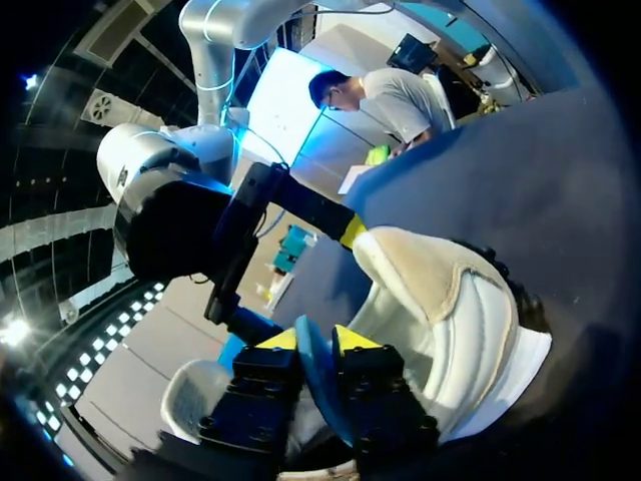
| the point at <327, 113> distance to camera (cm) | 178 |
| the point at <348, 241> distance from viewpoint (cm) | 13 |
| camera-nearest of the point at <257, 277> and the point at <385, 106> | point at <385, 106> |
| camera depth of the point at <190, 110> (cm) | 338 |
